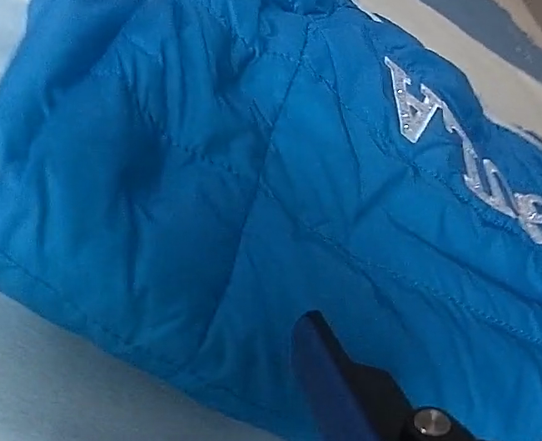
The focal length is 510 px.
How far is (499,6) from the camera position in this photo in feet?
2.81

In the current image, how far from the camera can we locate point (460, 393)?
0.642ft

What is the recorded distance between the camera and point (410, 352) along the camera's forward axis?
0.19 metres

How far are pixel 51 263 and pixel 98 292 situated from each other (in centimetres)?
1.7

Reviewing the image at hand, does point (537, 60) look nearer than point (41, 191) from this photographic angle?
No

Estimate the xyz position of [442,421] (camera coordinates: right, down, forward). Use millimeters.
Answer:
(31, 34, 80)

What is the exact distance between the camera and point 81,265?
14.6cm

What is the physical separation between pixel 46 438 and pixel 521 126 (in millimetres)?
529

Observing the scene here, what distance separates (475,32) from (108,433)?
665 millimetres

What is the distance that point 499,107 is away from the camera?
492 millimetres

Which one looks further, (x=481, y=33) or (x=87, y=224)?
(x=481, y=33)

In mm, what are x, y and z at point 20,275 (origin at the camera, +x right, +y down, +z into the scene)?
(-75, 18, 141)

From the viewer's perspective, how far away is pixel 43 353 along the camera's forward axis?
151 millimetres

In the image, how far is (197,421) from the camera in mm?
166

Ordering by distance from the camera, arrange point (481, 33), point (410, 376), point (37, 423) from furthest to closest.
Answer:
point (481, 33)
point (410, 376)
point (37, 423)

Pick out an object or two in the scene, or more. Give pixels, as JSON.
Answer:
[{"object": "bright blue quilted jacket", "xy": [305, 180]}]

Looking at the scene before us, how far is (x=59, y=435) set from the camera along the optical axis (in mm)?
140

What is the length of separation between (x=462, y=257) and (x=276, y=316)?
108mm
